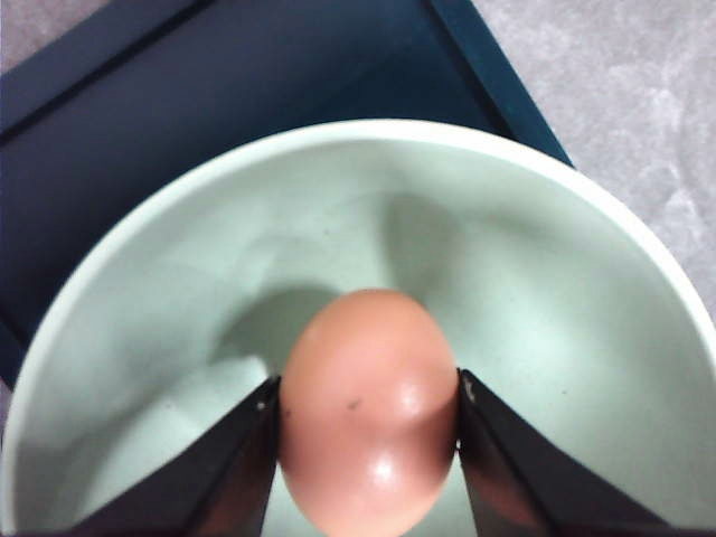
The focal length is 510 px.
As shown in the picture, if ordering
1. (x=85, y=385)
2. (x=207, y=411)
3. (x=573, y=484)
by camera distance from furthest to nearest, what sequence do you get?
(x=207, y=411), (x=85, y=385), (x=573, y=484)

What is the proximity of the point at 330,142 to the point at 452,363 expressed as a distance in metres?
0.057

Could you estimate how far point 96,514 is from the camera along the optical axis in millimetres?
72

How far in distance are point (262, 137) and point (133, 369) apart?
0.068 m

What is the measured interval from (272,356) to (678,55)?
0.479 feet

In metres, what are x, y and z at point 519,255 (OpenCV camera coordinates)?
(0.035, -0.003, 0.122)

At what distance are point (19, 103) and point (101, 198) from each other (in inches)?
1.21

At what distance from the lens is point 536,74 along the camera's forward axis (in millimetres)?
147

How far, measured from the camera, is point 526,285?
0.128 meters

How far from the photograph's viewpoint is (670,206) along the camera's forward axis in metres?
0.153

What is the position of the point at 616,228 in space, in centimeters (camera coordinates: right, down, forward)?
(4.4, -0.7, 9.1)

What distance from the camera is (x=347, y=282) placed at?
0.141m

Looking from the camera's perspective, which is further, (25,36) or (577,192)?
(25,36)

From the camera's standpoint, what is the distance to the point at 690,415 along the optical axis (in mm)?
97

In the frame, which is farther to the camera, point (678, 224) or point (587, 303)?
point (678, 224)

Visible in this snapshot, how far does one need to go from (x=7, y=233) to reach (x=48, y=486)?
75mm

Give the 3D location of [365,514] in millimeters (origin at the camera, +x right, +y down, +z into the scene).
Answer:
(-1, 49, 102)

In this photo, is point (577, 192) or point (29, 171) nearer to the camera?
point (577, 192)

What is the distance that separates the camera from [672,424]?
10.1 centimetres

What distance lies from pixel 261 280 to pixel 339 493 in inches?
2.26

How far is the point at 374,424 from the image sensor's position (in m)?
0.102

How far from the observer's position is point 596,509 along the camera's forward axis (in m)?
0.072

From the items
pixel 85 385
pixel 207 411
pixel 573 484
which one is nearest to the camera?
pixel 573 484
